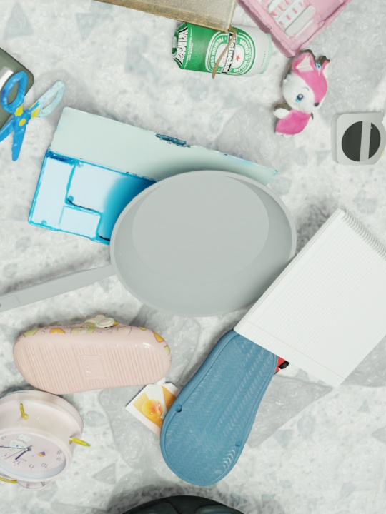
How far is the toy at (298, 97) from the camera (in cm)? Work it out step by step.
Opposite edges: (312, 51), (277, 133)
Real size across the line of sight ≈ 10.0 cm
Apparent size = √((312 - 277)² + (133 - 51)²) = 89 px
Focal length ≈ 660 px
Depth = focal length · real size / apparent size = 660 · 10.0 / 89 = 74.2 cm
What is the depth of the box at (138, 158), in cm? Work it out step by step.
Opposite edges: (58, 120), (270, 182)
Real size across the line of sight ≈ 25.0 cm
Apparent size = √((270 - 58)² + (182 - 120)²) = 221 px
Depth = focal length · real size / apparent size = 660 · 25.0 / 221 = 74.7 cm
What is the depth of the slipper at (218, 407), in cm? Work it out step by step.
Opposite edges: (256, 344), (179, 478)
Real size across the line of sight ≈ 19.4 cm
Apparent size = √((256 - 179)² + (478 - 344)²) = 155 px
Depth = focal length · real size / apparent size = 660 · 19.4 / 155 = 82.6 cm
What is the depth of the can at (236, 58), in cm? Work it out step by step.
Opposite edges: (172, 47), (272, 52)
Real size across the line of sight ≈ 10.8 cm
Apparent size = √((272 - 172)² + (52 - 47)²) = 100 px
Depth = focal length · real size / apparent size = 660 · 10.8 / 100 = 71.3 cm
